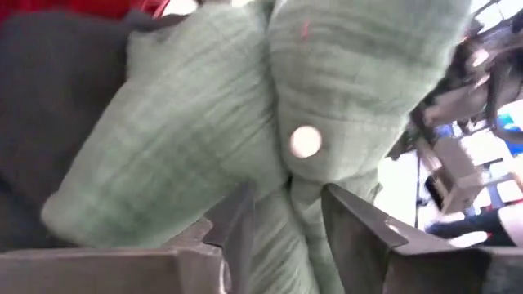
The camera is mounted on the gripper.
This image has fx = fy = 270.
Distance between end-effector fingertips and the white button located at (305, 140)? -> My estimate: 2.4 cm.
